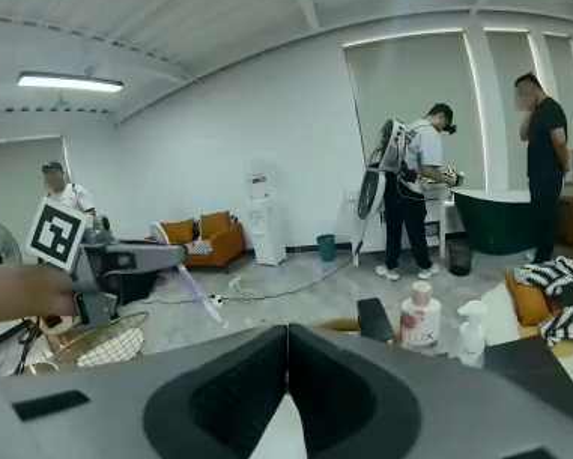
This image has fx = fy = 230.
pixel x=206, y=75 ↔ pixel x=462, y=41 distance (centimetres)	330
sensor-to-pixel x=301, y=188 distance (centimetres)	278
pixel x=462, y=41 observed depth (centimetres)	175
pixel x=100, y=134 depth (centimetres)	309
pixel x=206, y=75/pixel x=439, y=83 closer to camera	pixel x=439, y=83
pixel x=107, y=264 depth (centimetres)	23
